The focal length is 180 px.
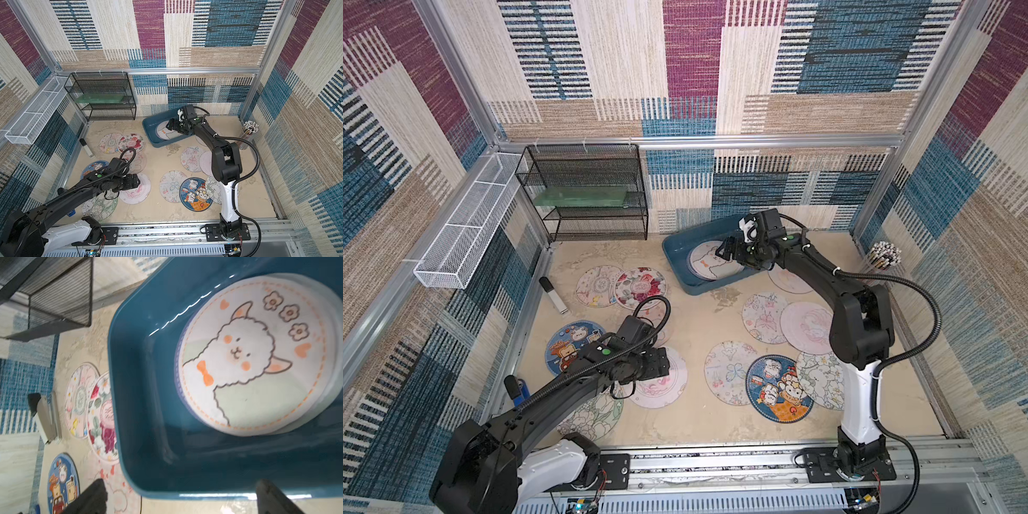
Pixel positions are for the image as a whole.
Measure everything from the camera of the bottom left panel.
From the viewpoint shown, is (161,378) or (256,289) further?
(161,378)

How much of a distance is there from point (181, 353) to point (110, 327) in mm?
114

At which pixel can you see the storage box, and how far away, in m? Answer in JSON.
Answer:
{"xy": [140, 387], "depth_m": 0.293}

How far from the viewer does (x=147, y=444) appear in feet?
0.883

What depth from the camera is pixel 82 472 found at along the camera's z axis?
0.425m

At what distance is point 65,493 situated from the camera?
18.02 inches

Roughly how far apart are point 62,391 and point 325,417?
23.62 inches

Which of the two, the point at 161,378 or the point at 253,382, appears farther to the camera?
the point at 161,378

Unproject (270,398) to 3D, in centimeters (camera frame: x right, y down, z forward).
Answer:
(11.0, 1.4, 18.9)

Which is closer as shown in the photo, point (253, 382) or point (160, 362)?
point (253, 382)

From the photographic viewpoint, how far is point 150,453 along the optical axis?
0.864ft

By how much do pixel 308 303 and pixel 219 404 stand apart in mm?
140

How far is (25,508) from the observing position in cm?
61.4

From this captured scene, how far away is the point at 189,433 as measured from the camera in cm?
25.3

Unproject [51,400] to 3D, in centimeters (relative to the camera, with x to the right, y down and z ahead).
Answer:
(-37.0, 4.3, 56.7)

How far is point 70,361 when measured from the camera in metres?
0.530

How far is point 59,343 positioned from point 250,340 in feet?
1.960

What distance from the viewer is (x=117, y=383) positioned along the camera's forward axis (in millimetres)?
266
